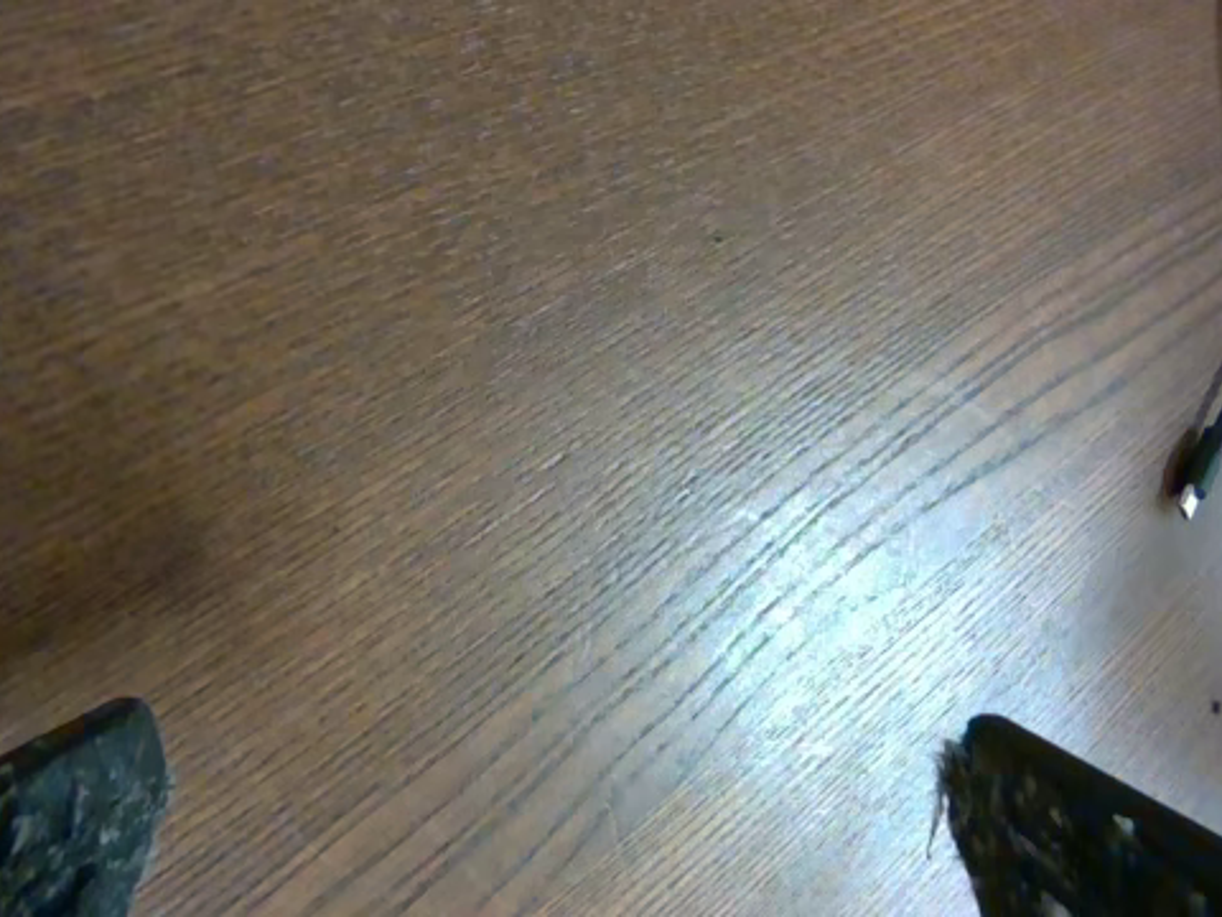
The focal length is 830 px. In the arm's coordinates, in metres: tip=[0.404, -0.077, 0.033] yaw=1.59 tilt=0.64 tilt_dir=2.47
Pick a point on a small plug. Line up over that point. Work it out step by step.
Small plug: at (1210, 447)
Spot straight below the gripper: (449, 668)
Offset right in the picture ≈ 0.225 m
Offset up in the picture ≈ 0.042 m
Picture right, in the arm's axes = (cos(yaw), sin(yaw)) = (cos(1.59), sin(1.59)) = (-0.019, 1.000)
Picture up, in the arm's axes = (-sin(yaw), cos(yaw)) = (-1.000, -0.019)
Move = offset right × picture right + offset up × picture up = 0.225 × (-0.019, 1.000) + 0.042 × (-1.000, -0.019) = (-0.046, 0.224) m
New position = tip + move = (0.404, -0.077) + (-0.046, 0.224) = (0.358, 0.147) m
Length of the move = √((-0.046)² + 0.224²) = 0.229 m
Lined up to begin with (within 0.02 m)? 0.229 ≥ 0.02, so no
